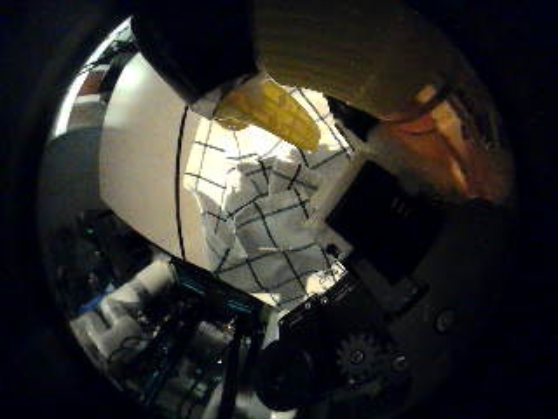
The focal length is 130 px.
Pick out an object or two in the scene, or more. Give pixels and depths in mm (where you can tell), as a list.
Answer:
- white table (140, 166)
- cloth (262, 219): 180 mm

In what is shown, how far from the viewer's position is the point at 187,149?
20.6 centimetres

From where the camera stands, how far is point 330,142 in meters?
0.164

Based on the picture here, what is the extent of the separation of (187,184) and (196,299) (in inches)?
18.92

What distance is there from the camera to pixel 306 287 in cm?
19.8

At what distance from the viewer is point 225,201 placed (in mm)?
198

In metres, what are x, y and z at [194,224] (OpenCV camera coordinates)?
(-0.167, 0.036, 0.241)

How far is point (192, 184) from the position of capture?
0.695ft

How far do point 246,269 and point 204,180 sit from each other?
16.2 cm

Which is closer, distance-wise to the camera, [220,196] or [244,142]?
[244,142]

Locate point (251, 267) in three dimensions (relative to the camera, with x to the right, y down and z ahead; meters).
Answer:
(-0.038, 0.092, 0.188)

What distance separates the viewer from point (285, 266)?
188 mm

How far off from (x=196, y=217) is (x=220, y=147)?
0.462ft

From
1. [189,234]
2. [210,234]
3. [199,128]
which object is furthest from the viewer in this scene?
[189,234]

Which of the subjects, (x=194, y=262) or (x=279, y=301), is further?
(x=194, y=262)

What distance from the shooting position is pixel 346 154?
0.533 ft

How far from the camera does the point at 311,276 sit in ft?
0.624

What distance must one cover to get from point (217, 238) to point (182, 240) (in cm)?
18.9
